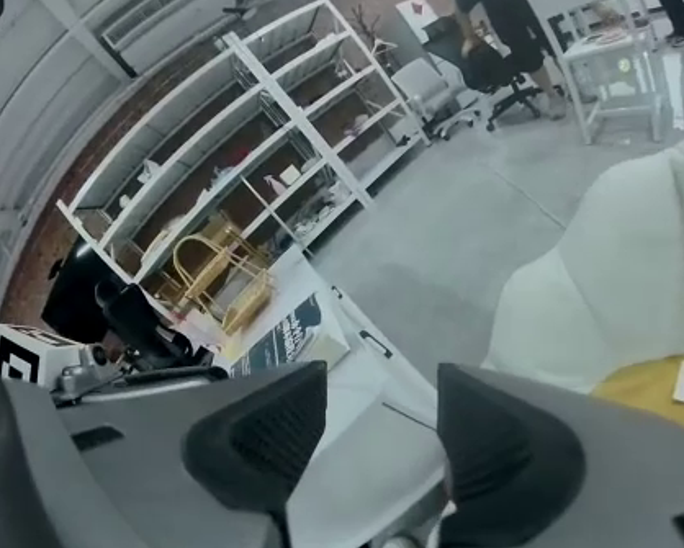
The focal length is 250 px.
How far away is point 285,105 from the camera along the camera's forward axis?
1.801 metres

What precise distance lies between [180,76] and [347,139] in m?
2.023

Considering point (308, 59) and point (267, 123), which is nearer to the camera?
point (308, 59)

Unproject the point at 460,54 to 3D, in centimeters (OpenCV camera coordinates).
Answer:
(87.3, -171.8, 134.7)

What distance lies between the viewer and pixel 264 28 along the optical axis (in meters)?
1.537

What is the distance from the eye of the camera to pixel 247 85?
2.089 metres

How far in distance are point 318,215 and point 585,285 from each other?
2.263 metres

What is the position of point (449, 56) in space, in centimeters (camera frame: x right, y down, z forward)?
(80.1, -174.2, 141.0)

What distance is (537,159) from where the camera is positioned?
94.0 cm

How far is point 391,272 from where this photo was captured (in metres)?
1.270

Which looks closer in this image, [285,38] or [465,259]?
[465,259]

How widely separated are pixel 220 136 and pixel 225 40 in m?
0.876

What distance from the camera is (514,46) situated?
908mm

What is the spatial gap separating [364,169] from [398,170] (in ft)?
1.645

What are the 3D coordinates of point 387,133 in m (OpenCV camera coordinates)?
(0.510, -1.713, 2.680)

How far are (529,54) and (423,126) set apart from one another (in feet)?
4.623

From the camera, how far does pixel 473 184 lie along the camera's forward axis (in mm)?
1243

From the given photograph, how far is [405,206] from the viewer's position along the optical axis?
1.682 meters

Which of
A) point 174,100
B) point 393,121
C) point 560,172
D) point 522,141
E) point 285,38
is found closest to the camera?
point 560,172

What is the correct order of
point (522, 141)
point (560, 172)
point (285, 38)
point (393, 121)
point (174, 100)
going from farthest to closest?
1. point (393, 121)
2. point (285, 38)
3. point (174, 100)
4. point (522, 141)
5. point (560, 172)

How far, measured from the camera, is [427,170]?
183.8 centimetres

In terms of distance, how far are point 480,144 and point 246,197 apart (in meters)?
2.285

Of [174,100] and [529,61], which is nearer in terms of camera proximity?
[529,61]
